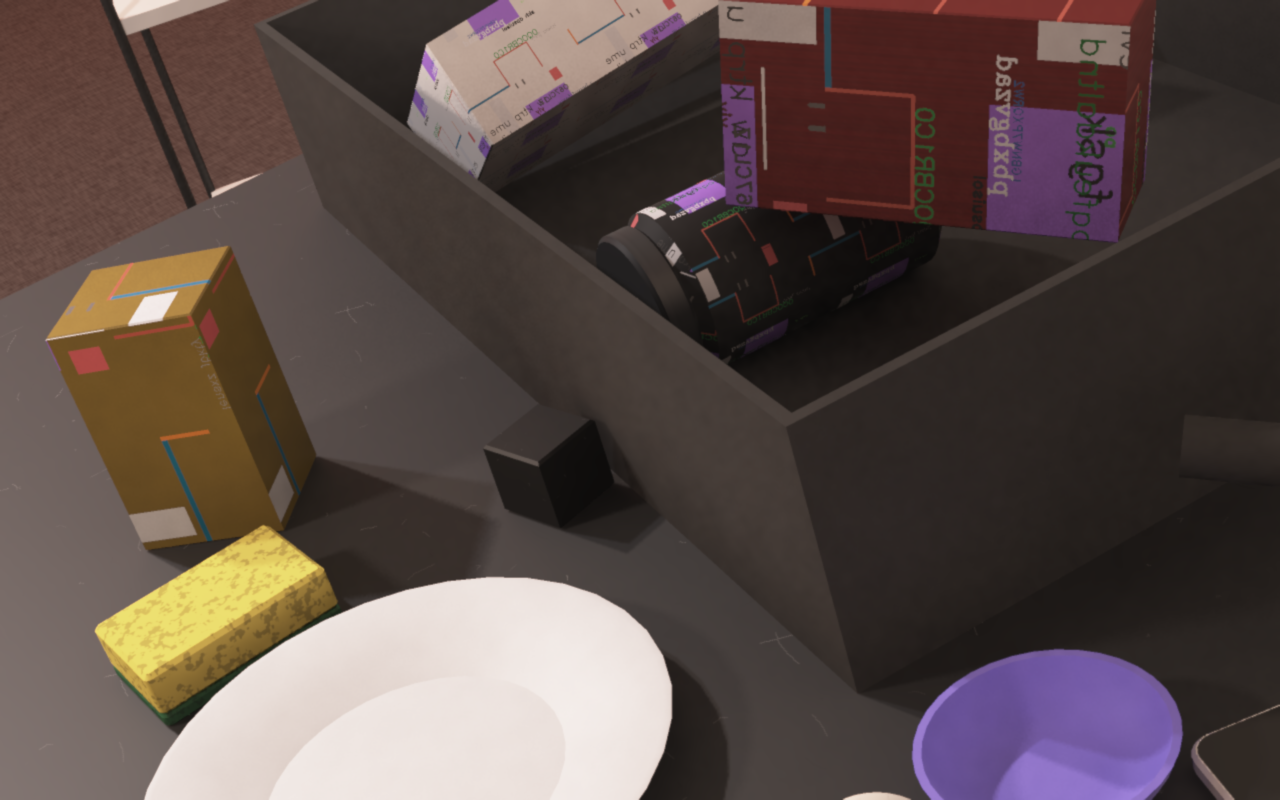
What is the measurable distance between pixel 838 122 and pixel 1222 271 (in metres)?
0.183

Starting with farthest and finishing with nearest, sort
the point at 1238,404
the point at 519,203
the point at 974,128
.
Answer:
the point at 519,203 → the point at 974,128 → the point at 1238,404

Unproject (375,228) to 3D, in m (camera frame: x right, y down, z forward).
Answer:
(-0.145, -0.094, 1.152)

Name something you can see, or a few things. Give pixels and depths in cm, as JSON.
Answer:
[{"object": "box", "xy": [184, 398], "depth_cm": 92.9}]

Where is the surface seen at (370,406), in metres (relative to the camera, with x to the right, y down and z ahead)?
(-0.133, 0.003, 1.041)

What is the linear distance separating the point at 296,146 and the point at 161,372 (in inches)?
91.77

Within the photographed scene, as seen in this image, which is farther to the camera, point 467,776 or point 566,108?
point 566,108

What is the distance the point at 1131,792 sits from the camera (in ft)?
2.251

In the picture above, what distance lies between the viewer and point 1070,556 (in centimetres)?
79.3

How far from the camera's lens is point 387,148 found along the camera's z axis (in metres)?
1.041

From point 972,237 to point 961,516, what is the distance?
0.955ft

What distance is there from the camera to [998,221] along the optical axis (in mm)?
876

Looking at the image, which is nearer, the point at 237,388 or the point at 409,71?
the point at 237,388

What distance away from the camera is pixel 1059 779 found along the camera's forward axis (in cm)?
70.2

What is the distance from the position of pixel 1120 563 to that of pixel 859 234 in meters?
0.225

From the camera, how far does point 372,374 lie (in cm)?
106.8

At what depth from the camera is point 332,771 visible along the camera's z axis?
31.66 inches

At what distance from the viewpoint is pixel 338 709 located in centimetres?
83.4
